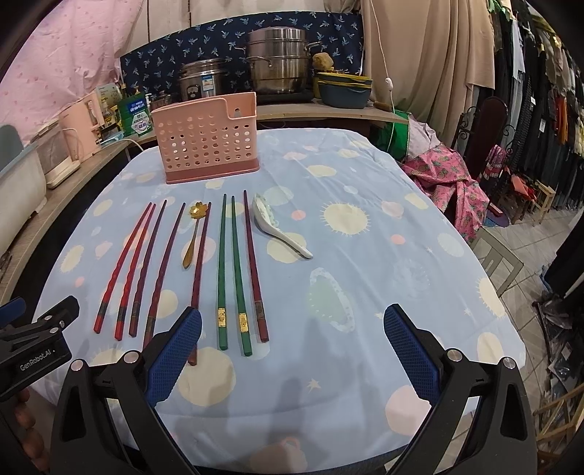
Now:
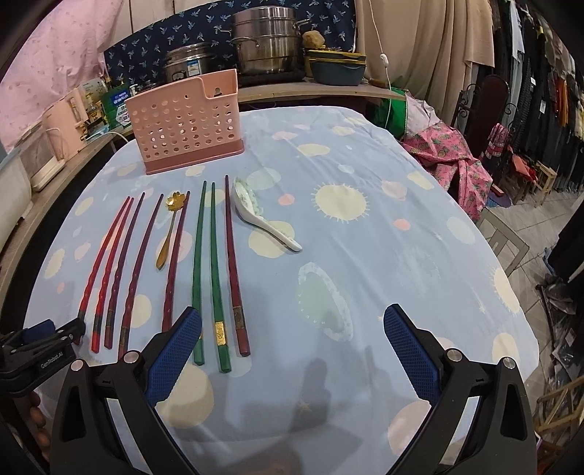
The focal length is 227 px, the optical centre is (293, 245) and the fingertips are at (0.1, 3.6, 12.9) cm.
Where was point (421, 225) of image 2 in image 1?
[414, 240]
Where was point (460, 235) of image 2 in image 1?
[450, 249]
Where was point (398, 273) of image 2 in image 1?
[393, 280]
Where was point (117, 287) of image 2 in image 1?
[143, 282]
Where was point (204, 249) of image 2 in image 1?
[227, 253]
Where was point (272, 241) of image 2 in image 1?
[287, 249]
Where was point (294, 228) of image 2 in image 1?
[306, 239]
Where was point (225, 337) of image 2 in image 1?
[247, 326]
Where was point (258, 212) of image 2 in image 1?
[275, 224]
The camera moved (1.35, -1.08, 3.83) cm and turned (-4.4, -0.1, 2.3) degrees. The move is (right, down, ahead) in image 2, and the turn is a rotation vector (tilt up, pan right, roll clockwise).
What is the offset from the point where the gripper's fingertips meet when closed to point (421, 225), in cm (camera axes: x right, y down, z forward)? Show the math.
Match in image 1: (414, 240)
Lens distortion: too large to triangulate
Depth by eye ≈ 23.0 cm
Right of the camera ≈ 14.6 cm
Down from the camera ≈ -2.3 cm
Offset = (right, down, depth) − fingertips = (14.6, -2.3, 23.0) − (0.1, 3.6, 12.9) = (14.5, -5.9, 10.1) cm
Is that point where the fingertips would close? no
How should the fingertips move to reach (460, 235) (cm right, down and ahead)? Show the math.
Match in image 1: (450, 249)
Lens distortion: too large to triangulate
Depth by eye ≈ 22.1 cm
Right of the camera ≈ 20.3 cm
Down from the camera ≈ -1.3 cm
Offset = (right, down, depth) − fingertips = (20.3, -1.3, 22.1) − (0.1, 3.6, 12.9) = (20.2, -4.9, 9.2) cm
Is that point where the fingertips would close? no
